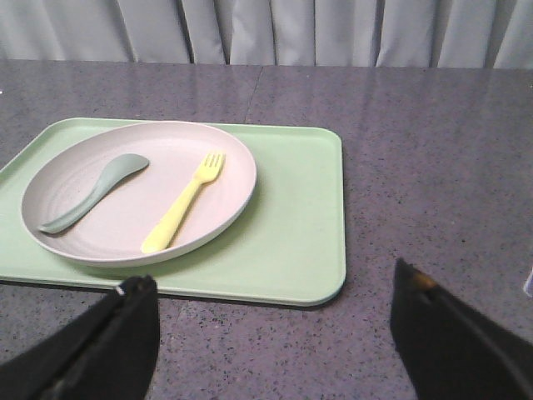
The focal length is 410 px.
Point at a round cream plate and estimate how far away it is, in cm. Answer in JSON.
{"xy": [108, 237], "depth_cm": 38.4}
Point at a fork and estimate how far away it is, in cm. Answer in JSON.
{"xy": [158, 239], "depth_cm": 36.7}
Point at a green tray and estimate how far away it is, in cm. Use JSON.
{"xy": [280, 254], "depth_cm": 36.2}
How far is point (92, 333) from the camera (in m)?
0.083
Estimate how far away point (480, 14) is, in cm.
63.7
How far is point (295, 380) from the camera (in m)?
0.276
